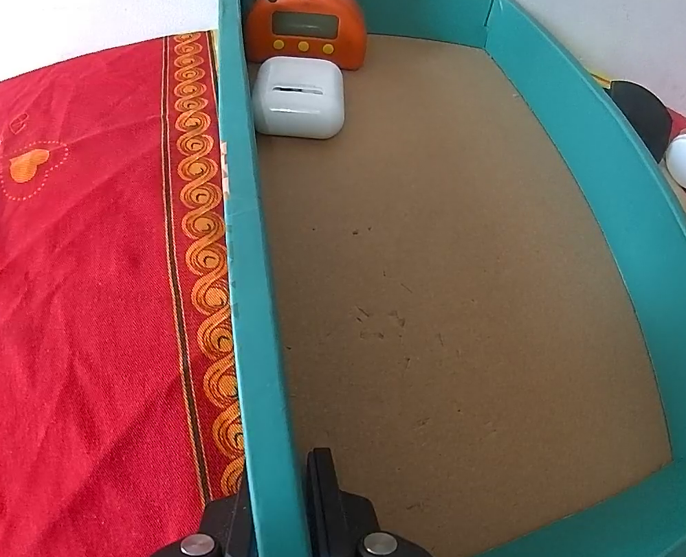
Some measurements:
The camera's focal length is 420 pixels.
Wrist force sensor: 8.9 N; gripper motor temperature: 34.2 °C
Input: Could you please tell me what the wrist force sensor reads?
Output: 8.9 N
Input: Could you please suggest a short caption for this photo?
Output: Gripper at a teal box's edge
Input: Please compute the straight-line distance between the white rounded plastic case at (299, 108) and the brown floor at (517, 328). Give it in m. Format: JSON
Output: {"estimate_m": 0.145}
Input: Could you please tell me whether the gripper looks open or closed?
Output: The gripper looks nearly closed, with its jaws on either side of the box's wall.
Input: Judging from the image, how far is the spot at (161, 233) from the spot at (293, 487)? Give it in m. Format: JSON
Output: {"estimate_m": 0.133}
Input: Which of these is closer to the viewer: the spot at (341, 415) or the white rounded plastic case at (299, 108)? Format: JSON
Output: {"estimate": "spot at (341, 415)"}
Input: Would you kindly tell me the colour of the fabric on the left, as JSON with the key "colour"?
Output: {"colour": "red"}
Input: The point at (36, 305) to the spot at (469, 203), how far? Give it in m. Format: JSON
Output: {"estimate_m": 0.214}
